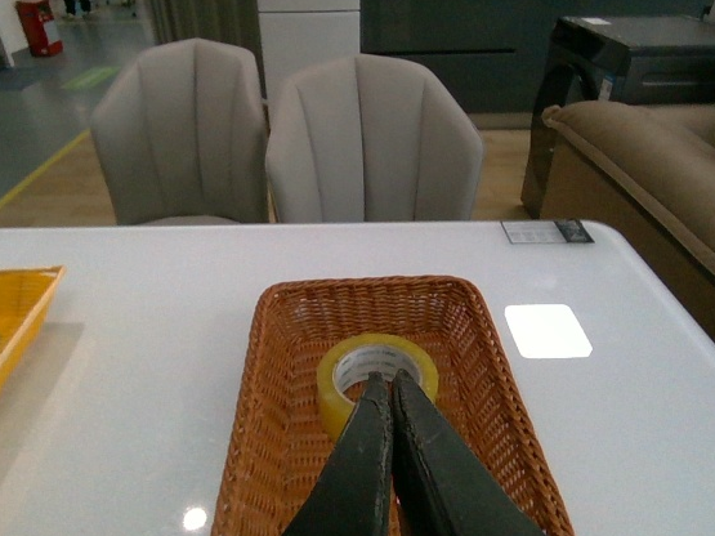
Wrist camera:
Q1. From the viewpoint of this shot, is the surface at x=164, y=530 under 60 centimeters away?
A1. Yep.

